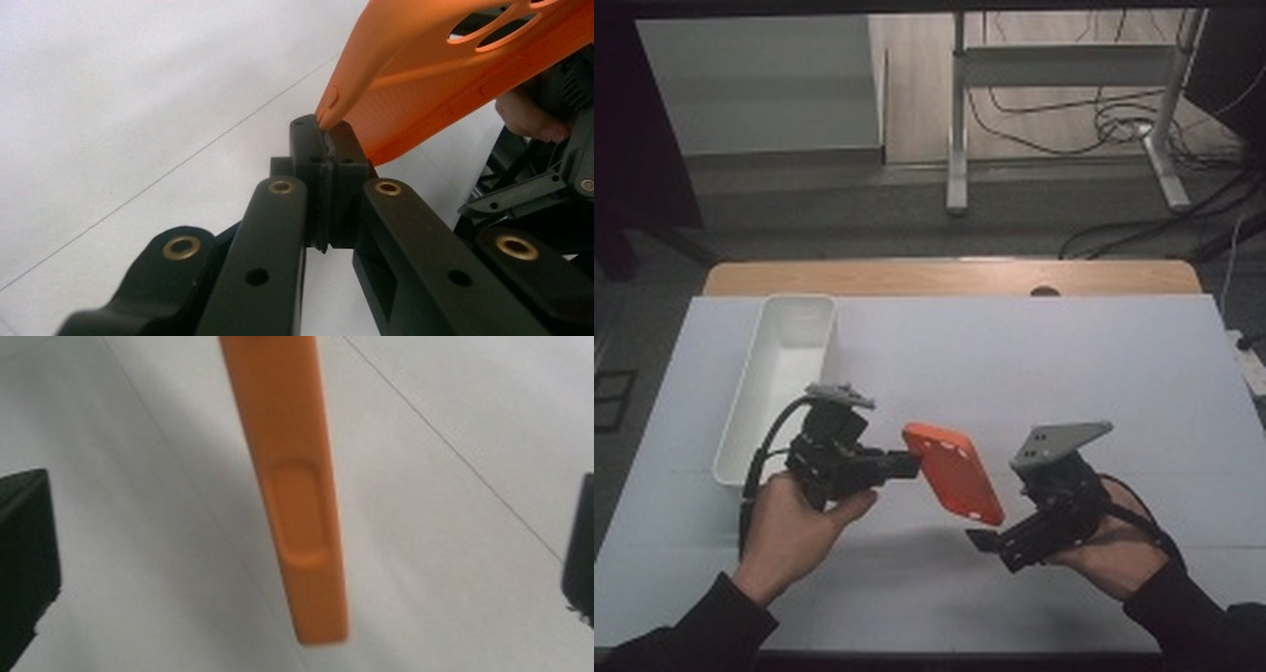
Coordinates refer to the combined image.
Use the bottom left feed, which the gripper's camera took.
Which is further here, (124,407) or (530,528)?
(124,407)

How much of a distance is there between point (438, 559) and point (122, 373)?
0.159 metres

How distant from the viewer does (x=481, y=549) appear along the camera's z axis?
0.190m

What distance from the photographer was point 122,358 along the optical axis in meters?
0.237

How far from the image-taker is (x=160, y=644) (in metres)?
0.184

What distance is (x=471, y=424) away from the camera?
0.211 meters

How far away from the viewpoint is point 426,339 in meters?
0.230

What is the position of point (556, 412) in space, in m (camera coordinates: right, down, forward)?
(0.102, -0.036, 0.211)

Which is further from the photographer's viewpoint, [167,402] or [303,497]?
[167,402]

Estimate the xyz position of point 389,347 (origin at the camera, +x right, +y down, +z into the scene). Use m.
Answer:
(0.040, -0.069, 0.229)

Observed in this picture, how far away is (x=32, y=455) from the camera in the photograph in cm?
21.9

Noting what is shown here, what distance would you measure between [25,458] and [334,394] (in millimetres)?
136

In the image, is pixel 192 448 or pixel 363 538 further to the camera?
pixel 192 448

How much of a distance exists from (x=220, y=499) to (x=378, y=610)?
0.072m

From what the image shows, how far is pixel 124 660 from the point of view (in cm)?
18.3

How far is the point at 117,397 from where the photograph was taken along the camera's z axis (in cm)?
22.8

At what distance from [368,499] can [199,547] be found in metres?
0.066

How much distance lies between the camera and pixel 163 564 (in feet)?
0.642

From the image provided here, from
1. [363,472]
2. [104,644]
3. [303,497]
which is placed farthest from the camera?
[363,472]

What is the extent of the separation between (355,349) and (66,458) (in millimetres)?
135

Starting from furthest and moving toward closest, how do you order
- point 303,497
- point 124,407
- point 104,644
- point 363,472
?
point 124,407 → point 363,472 → point 104,644 → point 303,497

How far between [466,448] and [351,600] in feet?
0.246

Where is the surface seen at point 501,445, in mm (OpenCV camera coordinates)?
(78, -23, 206)
